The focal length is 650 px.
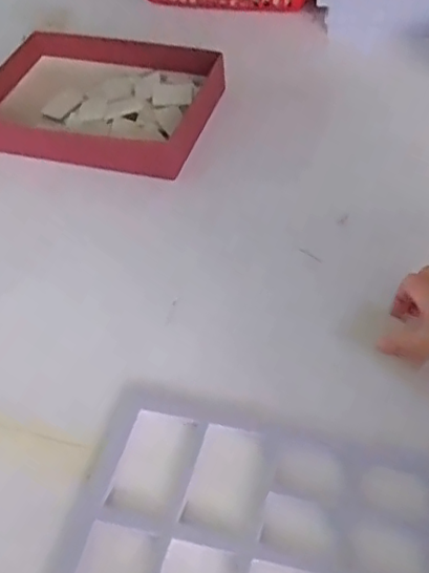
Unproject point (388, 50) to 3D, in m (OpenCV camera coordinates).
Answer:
(0.255, -0.344, 0.945)

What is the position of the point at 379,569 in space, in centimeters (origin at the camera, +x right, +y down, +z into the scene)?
(12.3, 21.0, 48.5)

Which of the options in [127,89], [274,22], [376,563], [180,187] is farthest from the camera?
[274,22]

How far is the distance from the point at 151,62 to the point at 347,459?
0.639 meters

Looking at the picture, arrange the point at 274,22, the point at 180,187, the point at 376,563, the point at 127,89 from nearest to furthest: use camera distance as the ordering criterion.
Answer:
the point at 376,563
the point at 180,187
the point at 127,89
the point at 274,22

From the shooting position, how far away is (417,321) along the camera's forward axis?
58.8 cm

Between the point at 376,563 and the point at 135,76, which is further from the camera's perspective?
the point at 135,76

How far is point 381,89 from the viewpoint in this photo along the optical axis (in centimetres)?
91.9

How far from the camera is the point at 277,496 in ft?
1.737

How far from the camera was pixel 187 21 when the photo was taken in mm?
1039

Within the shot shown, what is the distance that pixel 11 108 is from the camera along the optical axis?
90.0 cm

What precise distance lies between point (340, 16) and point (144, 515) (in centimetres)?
76.9

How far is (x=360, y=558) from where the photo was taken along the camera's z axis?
1.612 feet

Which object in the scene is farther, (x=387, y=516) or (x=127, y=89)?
(x=127, y=89)

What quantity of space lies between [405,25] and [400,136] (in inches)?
7.28

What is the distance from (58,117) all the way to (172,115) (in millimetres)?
168

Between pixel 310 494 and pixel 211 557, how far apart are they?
9.4 cm

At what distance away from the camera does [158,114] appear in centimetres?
85.4

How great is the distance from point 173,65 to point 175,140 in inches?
6.15

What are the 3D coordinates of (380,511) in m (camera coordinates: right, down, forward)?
(0.132, 0.179, 0.519)

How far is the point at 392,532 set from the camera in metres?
0.506

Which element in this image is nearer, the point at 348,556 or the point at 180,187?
the point at 348,556

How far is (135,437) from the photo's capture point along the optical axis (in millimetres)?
572
